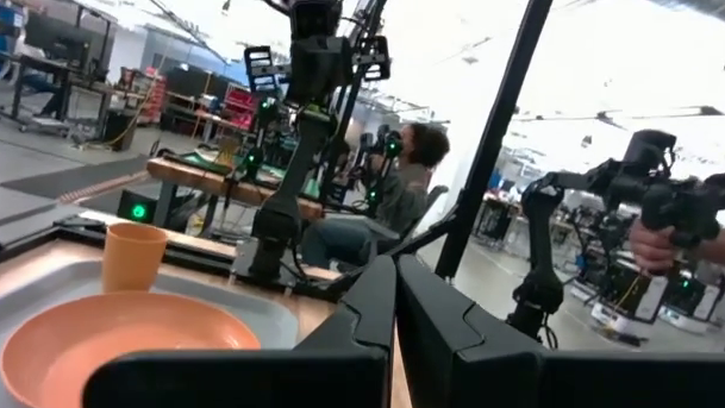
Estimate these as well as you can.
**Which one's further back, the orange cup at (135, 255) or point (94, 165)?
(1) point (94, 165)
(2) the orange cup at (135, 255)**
1

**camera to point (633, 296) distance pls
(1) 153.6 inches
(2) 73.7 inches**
1

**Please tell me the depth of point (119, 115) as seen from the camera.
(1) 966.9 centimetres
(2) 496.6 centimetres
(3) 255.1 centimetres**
2

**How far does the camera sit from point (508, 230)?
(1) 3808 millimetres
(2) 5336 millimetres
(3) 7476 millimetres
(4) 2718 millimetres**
2

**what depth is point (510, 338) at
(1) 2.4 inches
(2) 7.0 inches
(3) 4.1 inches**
1

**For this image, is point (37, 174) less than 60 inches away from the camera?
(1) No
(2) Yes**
1

